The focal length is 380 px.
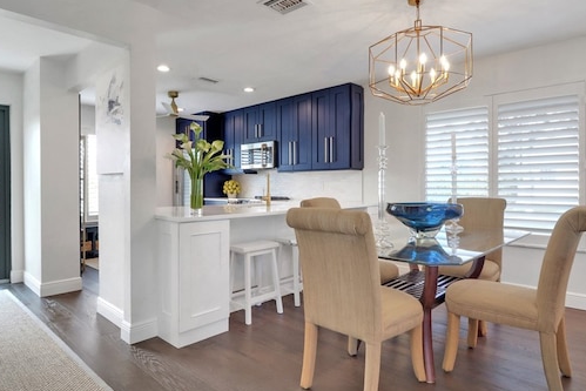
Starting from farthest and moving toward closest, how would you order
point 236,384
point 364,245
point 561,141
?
point 561,141 → point 236,384 → point 364,245

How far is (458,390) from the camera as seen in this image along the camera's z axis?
214 cm

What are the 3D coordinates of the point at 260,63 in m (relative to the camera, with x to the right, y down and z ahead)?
(-0.36, -1.39, 4.08)

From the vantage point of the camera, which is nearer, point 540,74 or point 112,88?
point 112,88

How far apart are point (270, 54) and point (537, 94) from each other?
255 centimetres

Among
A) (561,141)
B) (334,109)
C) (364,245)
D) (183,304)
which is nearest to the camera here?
(364,245)

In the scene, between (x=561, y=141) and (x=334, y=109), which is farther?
(x=334, y=109)

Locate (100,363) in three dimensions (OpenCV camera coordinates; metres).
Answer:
(-1.23, 1.07, 2.33)

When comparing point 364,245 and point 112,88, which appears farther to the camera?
point 112,88

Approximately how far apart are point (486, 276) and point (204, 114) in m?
5.14

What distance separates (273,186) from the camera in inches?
244

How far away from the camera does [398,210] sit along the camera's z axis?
8.21ft

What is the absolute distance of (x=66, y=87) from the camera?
12.7ft

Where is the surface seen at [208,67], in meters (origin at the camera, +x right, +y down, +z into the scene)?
(-0.93, -1.39, 4.16)

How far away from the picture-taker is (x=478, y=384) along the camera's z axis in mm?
2212

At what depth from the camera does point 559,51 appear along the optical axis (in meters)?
3.72

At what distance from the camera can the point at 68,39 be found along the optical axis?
10.7ft

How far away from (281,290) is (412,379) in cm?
172

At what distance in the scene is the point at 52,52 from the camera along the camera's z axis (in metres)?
3.55

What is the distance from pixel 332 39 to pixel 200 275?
7.56ft

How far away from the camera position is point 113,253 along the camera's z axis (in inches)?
125

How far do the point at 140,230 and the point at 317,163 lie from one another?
296 cm

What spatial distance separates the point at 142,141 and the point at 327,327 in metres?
1.80
